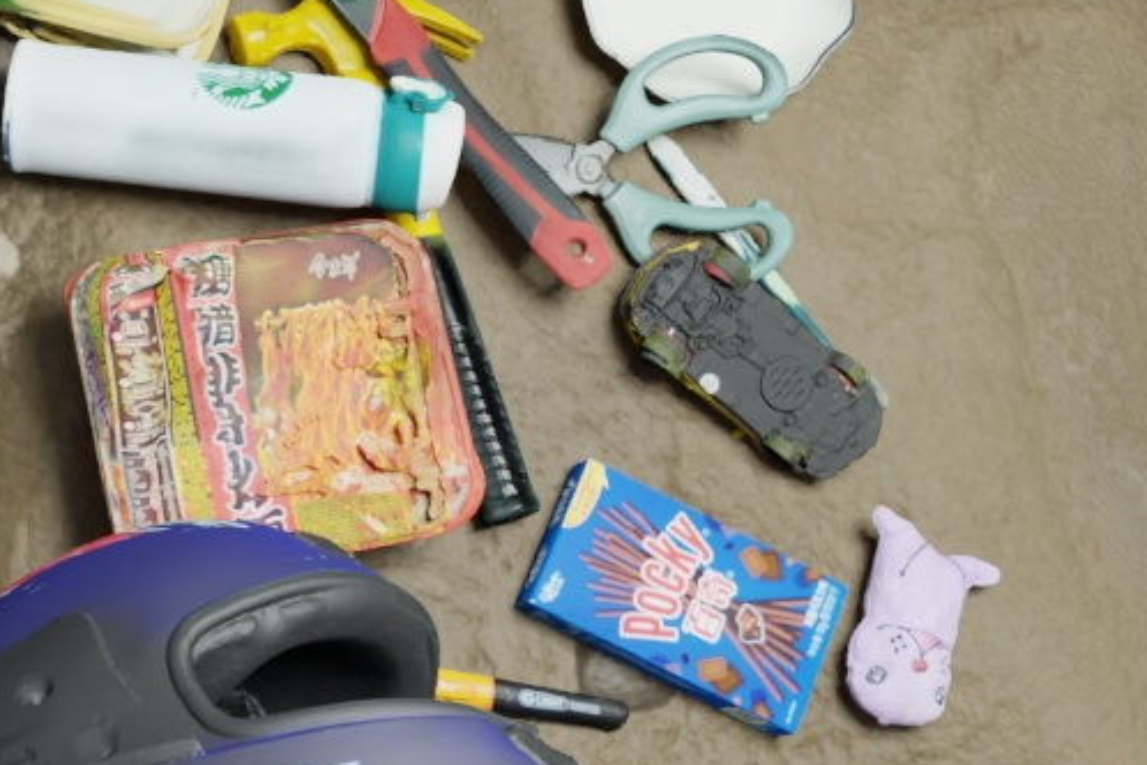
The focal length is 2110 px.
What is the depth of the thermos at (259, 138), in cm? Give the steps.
Edges: (1, 103), (462, 155)
Real size parallel to the image plane ≈ 23.1 cm
Size in the image = √((462 − 1)² + (155 − 103)²) = 464 px
Distance from the camera = focal length × real size / size in the image = 2110 × 23.1 / 464 = 105.0 cm
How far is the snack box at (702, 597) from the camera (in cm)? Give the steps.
Edges: (546, 529), (822, 666)
Real size parallel to the image plane ≈ 15.9 cm
Size in the image = √((822 − 546)² + (666 − 529)²) = 308 px
Distance from the camera = focal length × real size / size in the image = 2110 × 15.9 / 308 = 108.9 cm
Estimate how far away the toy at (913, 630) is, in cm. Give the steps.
Edges: (935, 548), (864, 714)
Real size parallel to the image plane ≈ 9.5 cm
Size in the image = √((935 − 864)² + (714 − 548)²) = 181 px
Distance from the camera = focal length × real size / size in the image = 2110 × 9.5 / 181 = 110.7 cm
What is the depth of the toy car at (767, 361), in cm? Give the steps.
Edges: (639, 266), (859, 459)
Real size parallel to the image plane ≈ 15.5 cm
Size in the image = √((859 − 639)² + (459 − 266)²) = 293 px
Distance from the camera = focal length × real size / size in the image = 2110 × 15.5 / 293 = 111.6 cm
